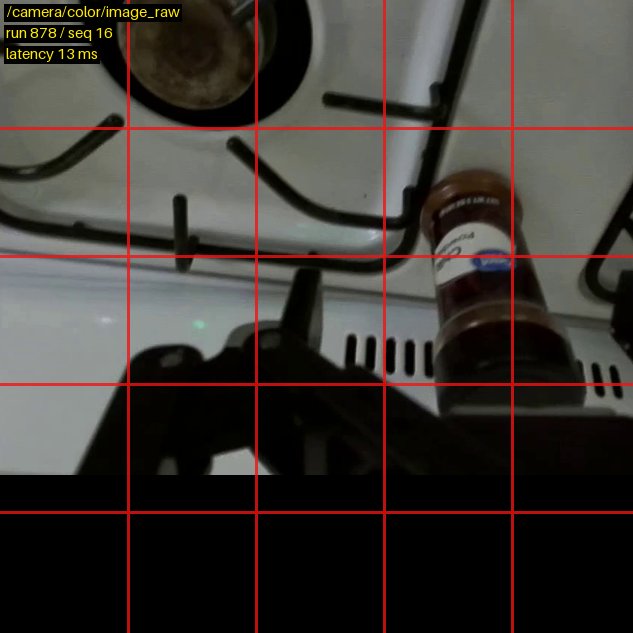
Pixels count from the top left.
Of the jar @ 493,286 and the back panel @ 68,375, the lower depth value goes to the jar.
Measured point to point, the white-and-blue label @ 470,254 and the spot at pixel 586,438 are 13 centimeters apart.
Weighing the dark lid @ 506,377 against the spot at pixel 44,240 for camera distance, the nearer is the dark lid @ 506,377.
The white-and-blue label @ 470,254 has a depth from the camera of 21 centimeters.
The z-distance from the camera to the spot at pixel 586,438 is 9 centimeters.
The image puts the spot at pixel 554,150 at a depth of 25 centimeters.
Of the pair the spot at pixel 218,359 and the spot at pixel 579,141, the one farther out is the spot at pixel 579,141.
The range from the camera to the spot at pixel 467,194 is 24 centimeters.
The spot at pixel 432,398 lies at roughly 28 centimeters from the camera.
